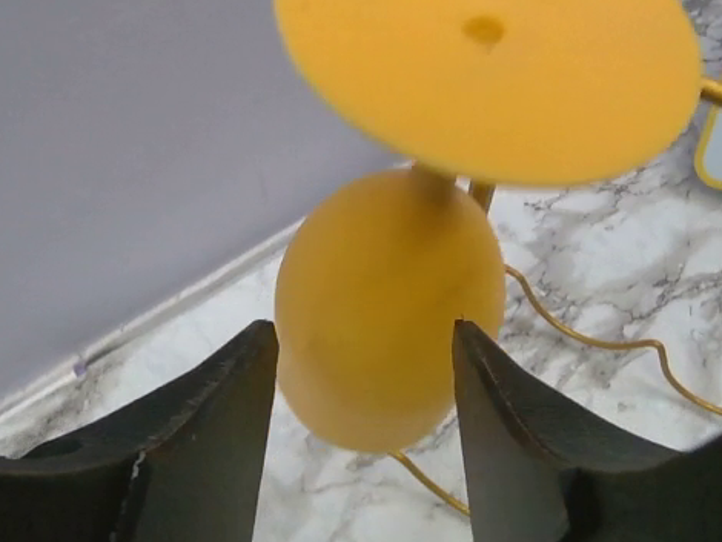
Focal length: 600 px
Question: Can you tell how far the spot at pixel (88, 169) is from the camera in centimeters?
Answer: 33.5cm

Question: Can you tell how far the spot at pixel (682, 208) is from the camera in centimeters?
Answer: 49.5cm

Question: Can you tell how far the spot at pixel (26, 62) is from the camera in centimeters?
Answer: 27.1cm

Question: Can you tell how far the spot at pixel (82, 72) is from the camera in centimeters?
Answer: 29.1cm

